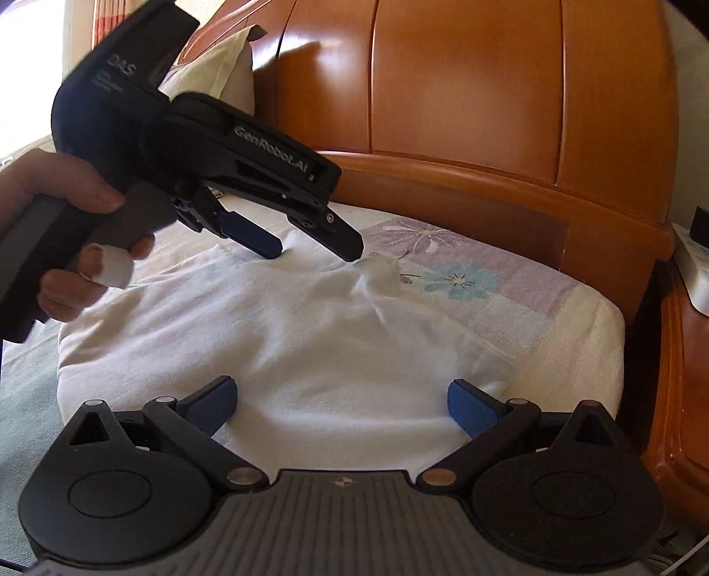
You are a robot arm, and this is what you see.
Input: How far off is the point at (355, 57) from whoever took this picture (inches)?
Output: 14.7
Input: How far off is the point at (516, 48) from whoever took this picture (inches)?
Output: 8.5
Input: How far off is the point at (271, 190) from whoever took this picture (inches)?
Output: 5.2
